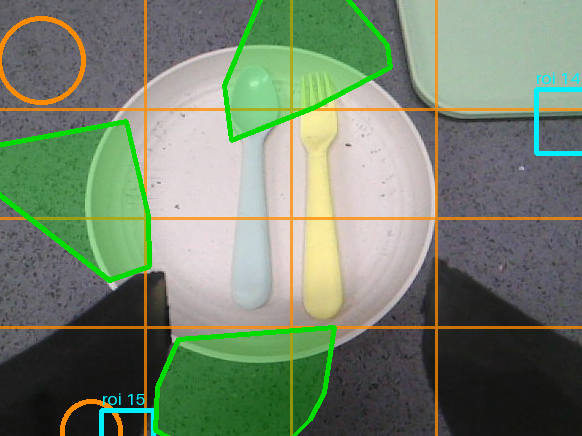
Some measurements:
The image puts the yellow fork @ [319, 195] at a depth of 29.5 cm.
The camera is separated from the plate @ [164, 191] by 30.3 cm.
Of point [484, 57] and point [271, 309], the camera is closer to point [271, 309].
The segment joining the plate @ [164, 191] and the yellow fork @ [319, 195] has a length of 9.6 cm.
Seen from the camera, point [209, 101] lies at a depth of 32.6 cm.
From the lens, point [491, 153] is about 32.3 cm away.
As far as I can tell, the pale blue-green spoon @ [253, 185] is 30.1 cm from the camera.
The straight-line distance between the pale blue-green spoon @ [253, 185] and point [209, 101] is 7.1 cm.
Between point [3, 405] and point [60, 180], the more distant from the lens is point [60, 180].
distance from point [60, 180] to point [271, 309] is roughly 15.3 cm
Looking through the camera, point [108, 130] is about 28.7 cm away.
